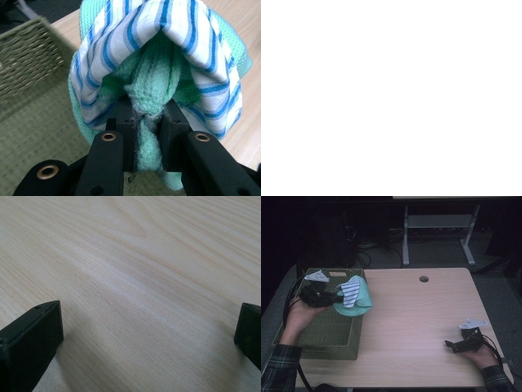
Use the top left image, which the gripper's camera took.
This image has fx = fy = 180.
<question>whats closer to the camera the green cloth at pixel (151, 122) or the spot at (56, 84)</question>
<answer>The green cloth at pixel (151, 122).</answer>
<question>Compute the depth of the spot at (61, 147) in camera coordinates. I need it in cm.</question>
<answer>Approximately 28.0 cm.</answer>
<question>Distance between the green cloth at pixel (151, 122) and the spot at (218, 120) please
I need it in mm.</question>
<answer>Approximately 34 mm.</answer>
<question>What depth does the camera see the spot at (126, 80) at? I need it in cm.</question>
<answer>Approximately 10.1 cm.</answer>
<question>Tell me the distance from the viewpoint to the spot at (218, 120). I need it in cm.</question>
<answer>Approximately 8.9 cm.</answer>
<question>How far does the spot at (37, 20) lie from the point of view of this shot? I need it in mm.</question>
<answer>Approximately 260 mm.</answer>
